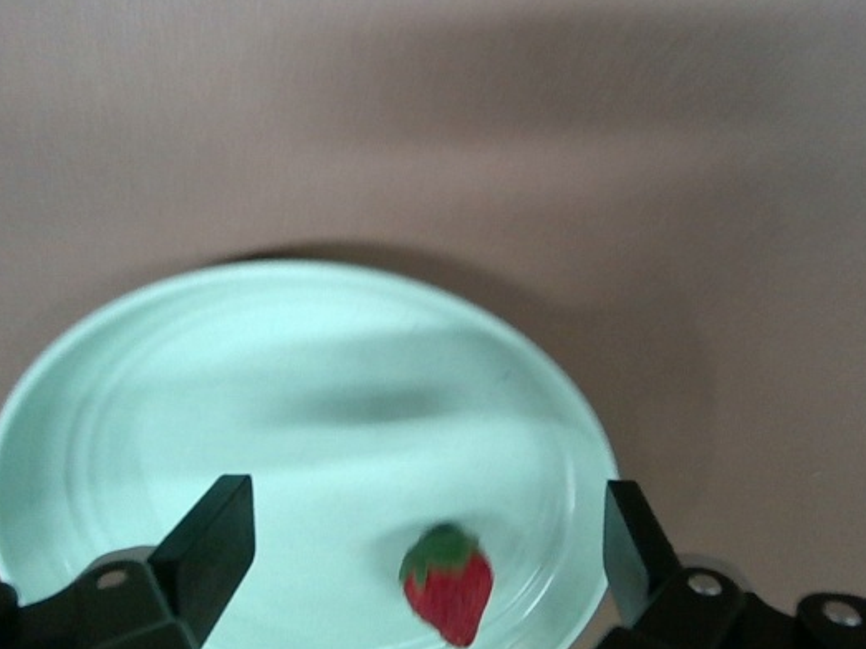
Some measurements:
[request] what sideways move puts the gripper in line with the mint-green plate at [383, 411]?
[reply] 1.9 centimetres left, roughly.
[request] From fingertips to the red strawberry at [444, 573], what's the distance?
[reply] Something like 7.4 centimetres.
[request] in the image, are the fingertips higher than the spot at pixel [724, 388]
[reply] No.
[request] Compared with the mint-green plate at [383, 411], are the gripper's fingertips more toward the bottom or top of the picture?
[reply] The gripper's fingertips are closer to the bottom edge than the mint-green plate at [383, 411].
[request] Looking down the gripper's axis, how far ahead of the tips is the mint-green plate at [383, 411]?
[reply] About 4.9 centimetres, forward only.
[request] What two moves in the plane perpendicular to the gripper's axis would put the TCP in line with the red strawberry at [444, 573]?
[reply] It's 0.1 centimetres right and 4.7 centimetres down.
